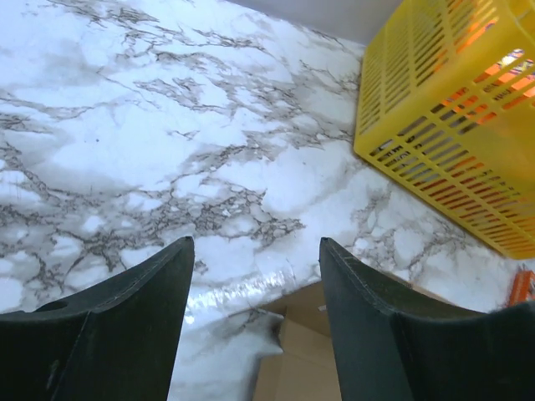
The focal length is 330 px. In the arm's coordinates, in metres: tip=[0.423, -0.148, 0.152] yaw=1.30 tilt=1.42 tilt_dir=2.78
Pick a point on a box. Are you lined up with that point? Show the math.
Box: pixel (302, 373)
Spot straight below the gripper: (172, 303)
Error right in the picture ≈ 0.120 m
Error up in the picture ≈ -0.046 m
Picture right, in the arm's axes = (cos(yaw), sin(yaw)) = (cos(1.30), sin(1.30)) = (0.267, 0.964)
Picture up, in the arm's axes = (-sin(yaw), cos(yaw)) = (-0.964, 0.267)
Move = error right × picture right + error up × picture up = 0.120 × (0.267, 0.964) + (-0.046) × (-0.964, 0.267) = (0.076, 0.103) m
Target = tip + move = (0.423, -0.148) + (0.076, 0.103) = (0.499, -0.045) m
Length of the move = √(0.076² + 0.103²) = 0.128 m
Lined up (within 0.02 m)? 0.128 ≥ 0.02, so no
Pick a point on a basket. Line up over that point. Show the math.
Basket: pixel (446, 121)
Spot straight below the gripper: (172, 303)
Error right in the picture ≈ 0.235 m
Error up in the picture ≈ 0.197 m
Picture right, in the arm's axes = (cos(yaw), sin(yaw)) = (cos(1.30), sin(1.30)) = (0.267, 0.964)
Picture up, in the arm's axes = (-sin(yaw), cos(yaw)) = (-0.964, 0.267)
Move = error right × picture right + error up × picture up = 0.235 × (0.267, 0.964) + 0.197 × (-0.964, 0.267) = (-0.127, 0.279) m
Target = tip + move = (0.423, -0.148) + (-0.127, 0.279) = (0.296, 0.131) m
Length of the move = √((-0.127)² + 0.279²) = 0.307 m
Lined up already (within 0.02 m)? 0.307 ≥ 0.02, so no
